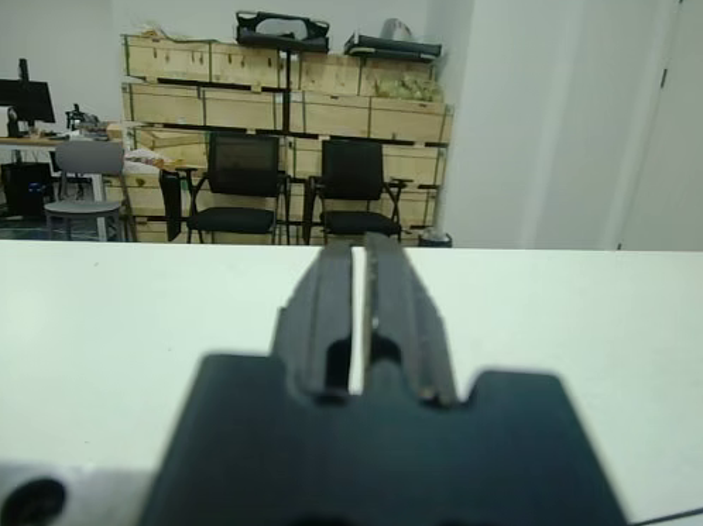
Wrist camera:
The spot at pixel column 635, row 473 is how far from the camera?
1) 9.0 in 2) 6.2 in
1
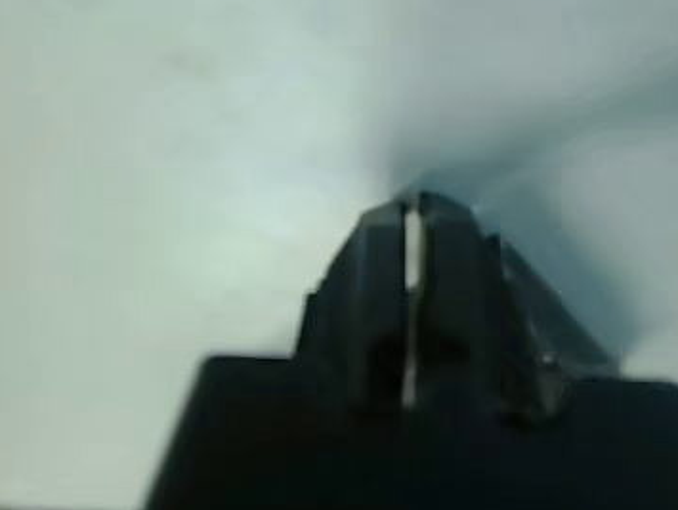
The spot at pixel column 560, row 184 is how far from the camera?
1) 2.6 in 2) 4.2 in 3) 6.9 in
2
